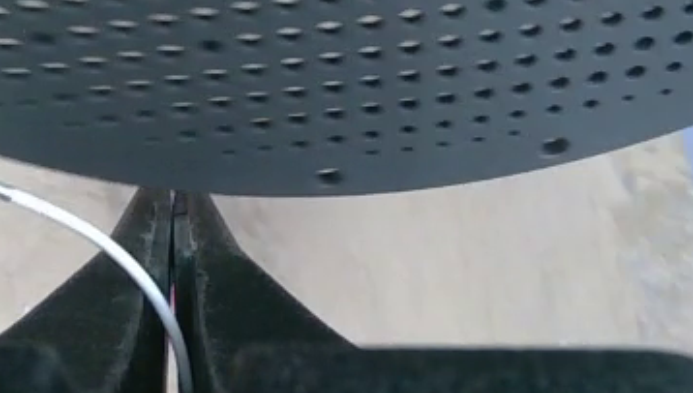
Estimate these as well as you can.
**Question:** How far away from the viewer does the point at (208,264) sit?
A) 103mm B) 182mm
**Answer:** A) 103mm

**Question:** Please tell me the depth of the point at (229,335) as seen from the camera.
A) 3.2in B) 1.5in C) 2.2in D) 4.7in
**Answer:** A) 3.2in

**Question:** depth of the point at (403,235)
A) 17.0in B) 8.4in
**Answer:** A) 17.0in

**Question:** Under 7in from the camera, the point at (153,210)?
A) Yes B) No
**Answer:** A) Yes

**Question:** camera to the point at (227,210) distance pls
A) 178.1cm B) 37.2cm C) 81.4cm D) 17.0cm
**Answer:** B) 37.2cm

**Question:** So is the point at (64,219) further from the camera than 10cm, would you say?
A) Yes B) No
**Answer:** A) Yes

